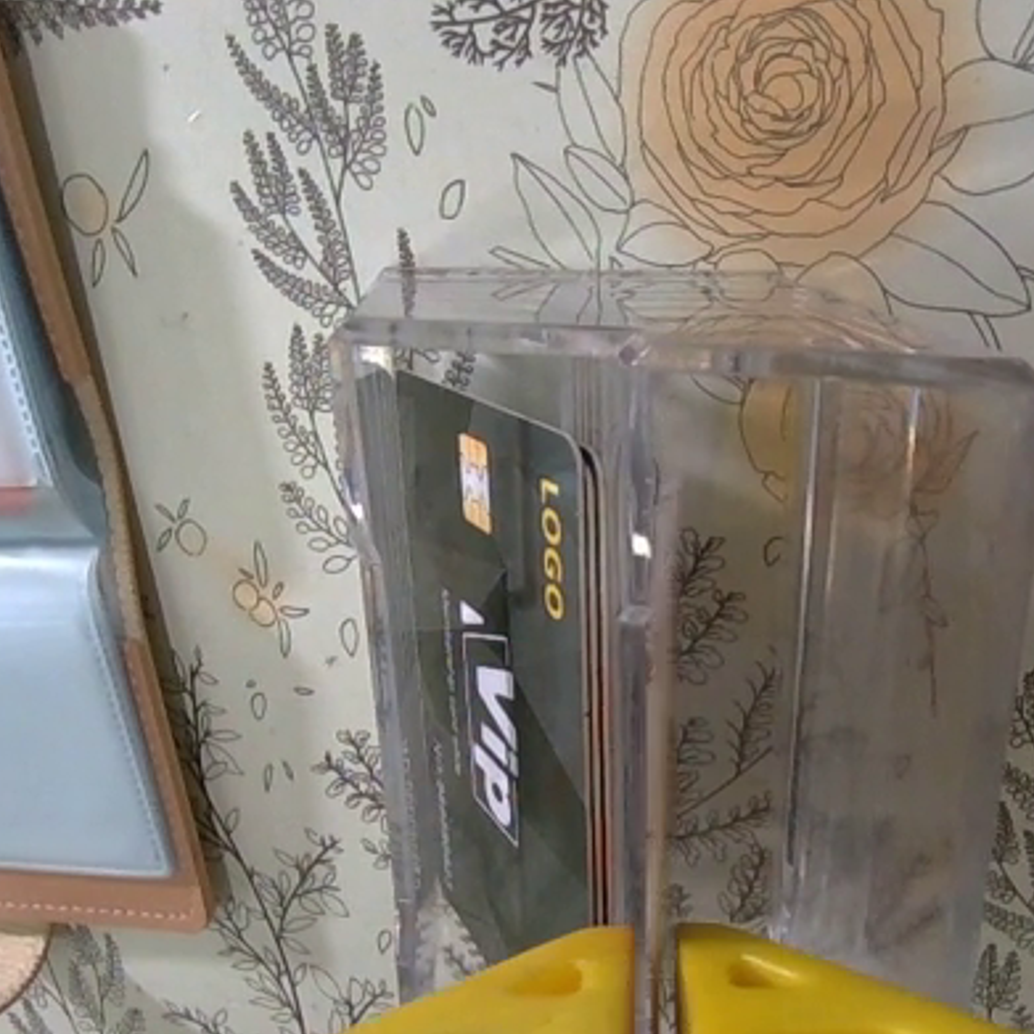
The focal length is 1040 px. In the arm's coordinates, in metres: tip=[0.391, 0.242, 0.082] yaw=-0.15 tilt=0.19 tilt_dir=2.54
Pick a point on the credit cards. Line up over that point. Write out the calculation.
Credit cards: at (482, 662)
Going straight down, the gripper lands at: (725, 662)
Offset right in the picture ~ -0.027 m
Offset up in the picture ~ 0.011 m
Picture right, in the arm's axes = (cos(yaw), sin(yaw)) = (cos(-0.15), sin(-0.15)) = (0.989, -0.149)
Picture up, in the arm's axes = (-sin(yaw), cos(yaw)) = (0.149, 0.989)
Move = offset right * picture right + offset up * picture up = -0.027 * (0.989, -0.149) + 0.011 * (0.149, 0.989) = (-0.025, 0.015) m
New position = tip + move = (0.391, 0.242) + (-0.025, 0.015) = (0.366, 0.257) m
Length of the move = sqrt((-0.025)**2 + 0.015**2) = 0.029 m
Already lined up (within 0.02 m)? 0.029 >= 0.02, so no
